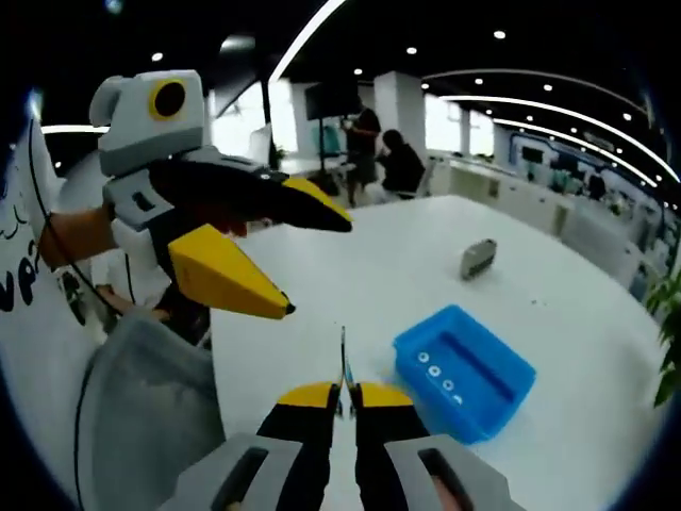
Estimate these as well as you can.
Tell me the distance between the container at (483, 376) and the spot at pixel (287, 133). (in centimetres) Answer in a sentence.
My estimate is 416.9 cm.
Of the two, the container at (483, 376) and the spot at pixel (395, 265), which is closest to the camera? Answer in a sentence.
The container at (483, 376) is closer to the camera.
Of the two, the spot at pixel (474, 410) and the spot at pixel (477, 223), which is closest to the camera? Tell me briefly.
Looks like the spot at pixel (474, 410).
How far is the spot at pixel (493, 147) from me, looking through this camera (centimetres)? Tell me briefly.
Roughly 420.3 cm from the viewpoint.
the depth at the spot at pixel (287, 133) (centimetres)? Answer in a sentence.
I'd estimate 332.5 cm.
